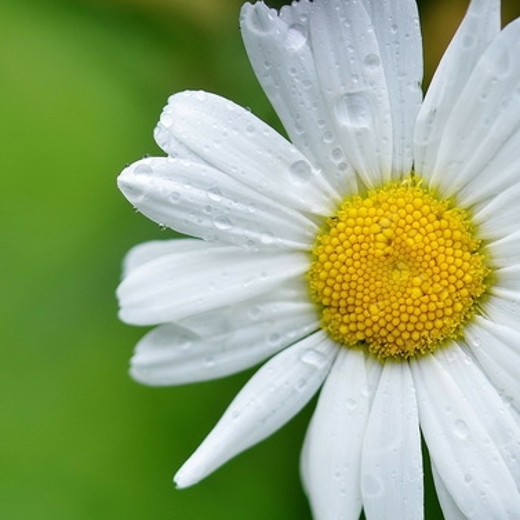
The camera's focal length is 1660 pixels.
**Question:** Estimate how far from the lens the flower disc florets seen at (397, 271) is. Round it. Use a full sentence.
**Answer:** Looking through the camera, the flower disc florets seen at (397, 271) is about 14 centimetres away.

**Question:** How do point (84, 264) and the white petal seen at (352, 82) compare, which is closer to the camera? Use a full sentence.
**Answer:** Of point (84, 264) and the white petal seen at (352, 82), the lower depth value goes to the white petal seen at (352, 82).

**Question:** Any idea how far point (432, 368) is from the flower disc florets seen at (397, 271)? Round it. Use a full sentence.
**Answer:** Measured in 3D, the distance from point (432, 368) to the flower disc florets seen at (397, 271) is 1 centimetre.

**Question:** What depth would a depth sensor at the camera report for point (309, 130)? Round it. Use a full sentence.
**Answer:** From where the picture was taken, point (309, 130) is about 14 centimetres away.

**Question:** What distance separates point (432, 368) from the camera? Round it. Use a full sentence.
**Answer:** Point (432, 368) sits 14 centimetres from the camera.

**Question:** What's the distance between the white petal seen at (352, 82) and point (84, 264)? Round it. Use a full sentence.
**Answer:** Measured point to point, the white petal seen at (352, 82) and point (84, 264) are 5 centimetres apart.

**Question:** Could you estimate how far point (439, 246) is from the camera? Round it. Use a full sentence.
**Answer:** From where the picture was taken, point (439, 246) is about 14 centimetres away.

